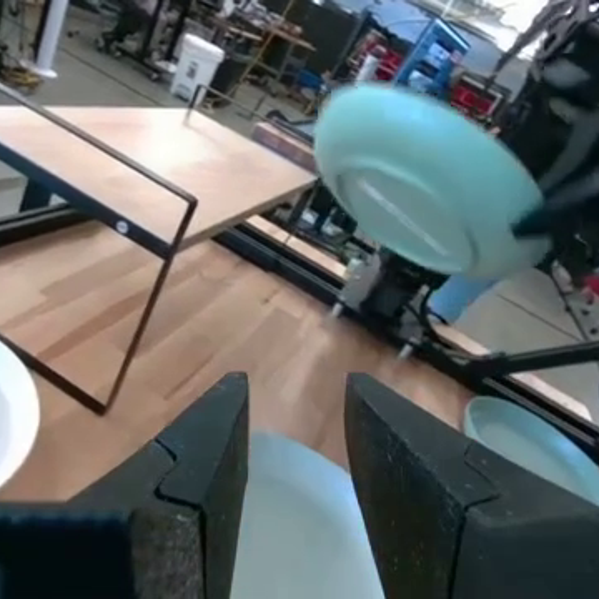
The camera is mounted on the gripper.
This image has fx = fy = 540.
(1) Does the pale blue plate seen at x=435, y=188 measure wider than 3.6 inches across?
Solution: yep
